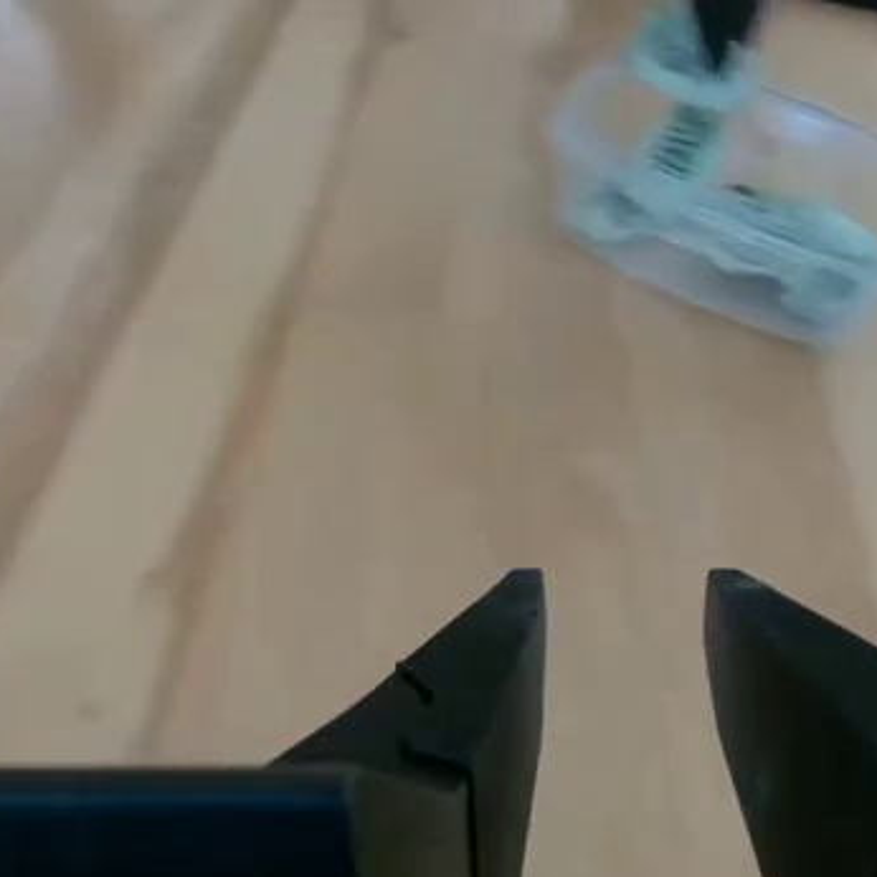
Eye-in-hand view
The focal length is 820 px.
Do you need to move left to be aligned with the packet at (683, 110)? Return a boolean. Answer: False
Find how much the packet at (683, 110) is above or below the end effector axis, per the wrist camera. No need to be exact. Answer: 7cm up
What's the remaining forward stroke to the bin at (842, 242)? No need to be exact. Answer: About 20cm
